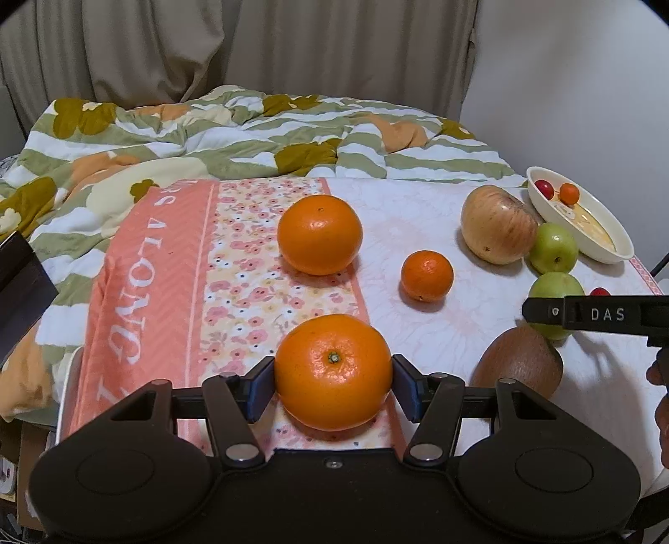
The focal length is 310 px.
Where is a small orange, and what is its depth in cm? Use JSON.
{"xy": [333, 367], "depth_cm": 12.7}
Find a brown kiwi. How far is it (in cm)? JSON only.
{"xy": [521, 354], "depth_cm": 15.4}
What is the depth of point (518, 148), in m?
0.969
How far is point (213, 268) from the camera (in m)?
0.215
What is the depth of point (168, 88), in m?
0.936
